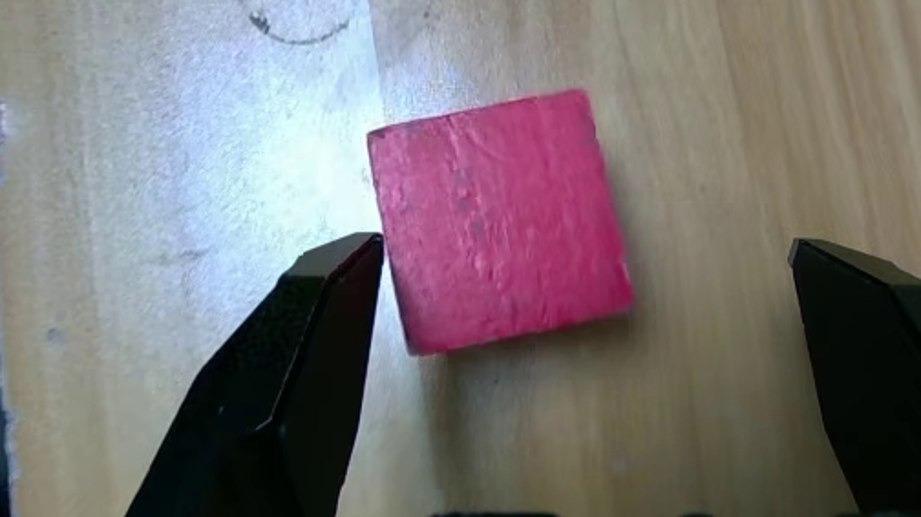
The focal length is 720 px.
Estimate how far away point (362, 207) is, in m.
0.158
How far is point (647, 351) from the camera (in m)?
0.156
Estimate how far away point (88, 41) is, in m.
0.162
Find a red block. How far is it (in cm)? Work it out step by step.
Position in the image: (503, 234)
Endpoints: (385, 246), (610, 197)
Apparent size = √((610 − 385)² + (246 − 197)²) = 230 px
Real size ≈ 3.7 cm
Distance from the camera = focal length × real size / apparent size = 720 × 3.7 / 230 = 11.6 cm
